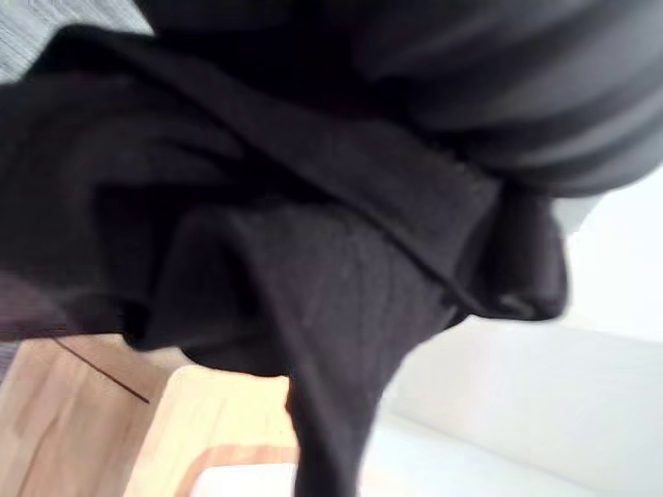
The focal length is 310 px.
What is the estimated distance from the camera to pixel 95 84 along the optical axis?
55 millimetres

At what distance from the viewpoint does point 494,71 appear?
44 millimetres

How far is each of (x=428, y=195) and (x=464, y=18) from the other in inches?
1.19

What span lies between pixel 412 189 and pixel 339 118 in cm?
2.0

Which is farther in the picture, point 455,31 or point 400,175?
point 400,175

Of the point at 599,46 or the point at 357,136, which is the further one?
the point at 357,136

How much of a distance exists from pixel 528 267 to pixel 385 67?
0.166 feet

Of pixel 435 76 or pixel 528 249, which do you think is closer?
pixel 435 76

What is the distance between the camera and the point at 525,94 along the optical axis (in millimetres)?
45

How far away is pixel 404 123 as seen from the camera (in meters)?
0.061

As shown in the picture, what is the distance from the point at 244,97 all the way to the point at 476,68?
39 mm

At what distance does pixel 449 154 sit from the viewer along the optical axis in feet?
0.208

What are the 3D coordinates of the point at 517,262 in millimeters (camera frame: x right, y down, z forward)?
(40, 1, 70)

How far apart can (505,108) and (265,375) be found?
0.067 meters

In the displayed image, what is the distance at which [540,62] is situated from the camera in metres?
0.041

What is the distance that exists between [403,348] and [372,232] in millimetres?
26

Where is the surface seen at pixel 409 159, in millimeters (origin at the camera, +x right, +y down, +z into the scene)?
(14, -19, 62)

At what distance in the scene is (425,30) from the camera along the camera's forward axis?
4.2 centimetres

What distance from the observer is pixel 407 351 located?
0.069m

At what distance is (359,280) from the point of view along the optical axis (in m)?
0.059

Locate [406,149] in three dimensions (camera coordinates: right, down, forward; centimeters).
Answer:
(1.3, -2.1, 6.2)
